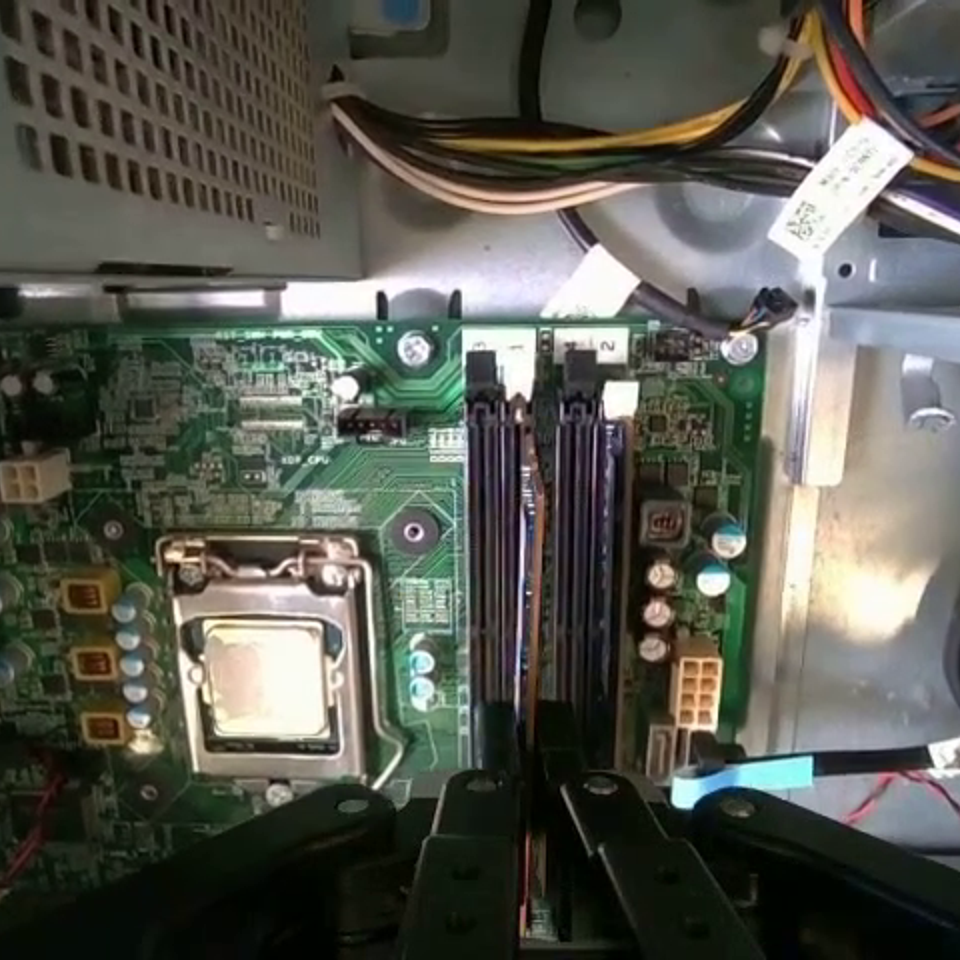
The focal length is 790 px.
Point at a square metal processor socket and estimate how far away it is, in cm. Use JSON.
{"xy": [265, 691], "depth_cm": 19.8}
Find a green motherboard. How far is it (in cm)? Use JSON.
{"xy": [171, 551], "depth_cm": 19.2}
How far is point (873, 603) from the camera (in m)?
0.208
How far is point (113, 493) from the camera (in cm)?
19.3
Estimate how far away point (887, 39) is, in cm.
12.8
